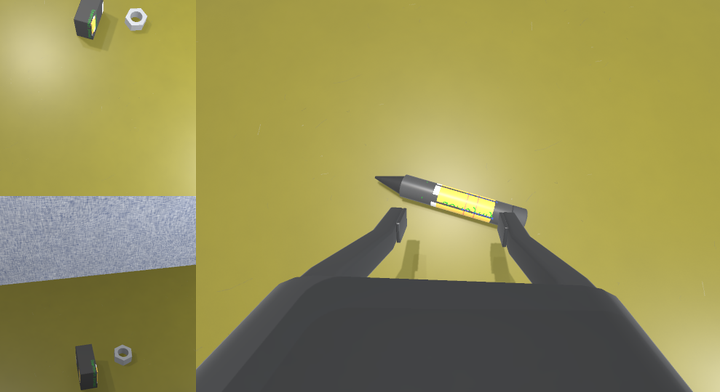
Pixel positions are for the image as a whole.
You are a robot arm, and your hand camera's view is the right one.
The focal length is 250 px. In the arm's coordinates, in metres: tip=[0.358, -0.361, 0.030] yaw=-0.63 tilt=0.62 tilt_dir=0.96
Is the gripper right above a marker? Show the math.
Marker: pixel (451, 198)
Spot straight below the gripper: (452, 229)
Offset right in the image ≈ -0.003 m
Offset up in the image ≈ 0.020 m
Image right, in the arm's axes = (cos(yaw), sin(yaw)) = (cos(-0.63), sin(-0.63)) = (0.808, -0.589)
Image up, in the arm's axes = (-sin(yaw), cos(yaw)) = (0.589, 0.808)
Move = offset right * image right + offset up * image up = -0.003 * (0.808, -0.589) + 0.020 * (0.589, 0.808) = (0.009, 0.018) m
Target = tip + move = (0.358, -0.361) + (0.009, 0.018) = (0.367, -0.343) m
Distance to move = sqrt(0.009^2 + 0.018^2) = 0.02012 m
Lined up (within 0.02 m)? 0.02012 >= 0.02, so no
